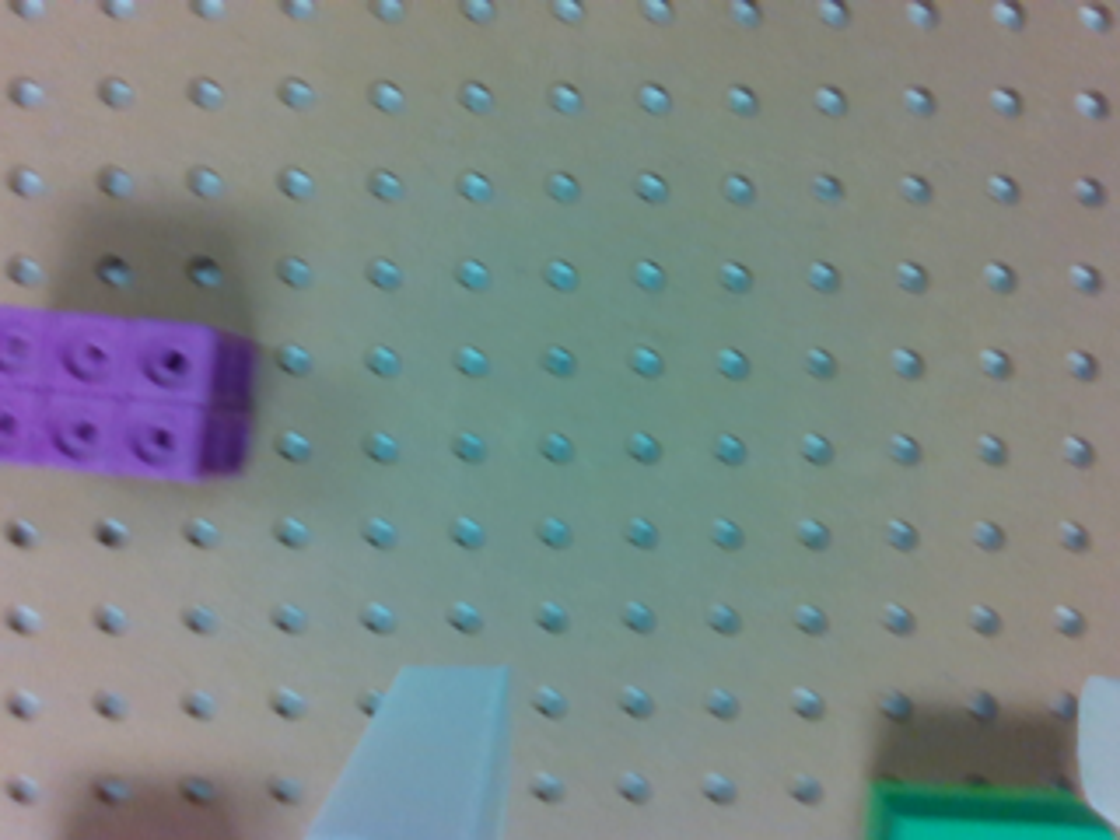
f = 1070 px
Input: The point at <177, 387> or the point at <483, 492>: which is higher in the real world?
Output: The point at <177, 387>
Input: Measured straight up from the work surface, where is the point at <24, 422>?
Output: 3.3 centimeters
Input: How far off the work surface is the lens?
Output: 30.8 centimeters
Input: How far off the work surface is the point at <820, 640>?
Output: 0.0 centimeters
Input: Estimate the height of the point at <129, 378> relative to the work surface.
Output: 3.3 centimeters
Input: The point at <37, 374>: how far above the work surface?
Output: 3.3 centimeters
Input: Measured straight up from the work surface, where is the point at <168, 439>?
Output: 3.1 centimeters
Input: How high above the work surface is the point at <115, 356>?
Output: 3.3 centimeters
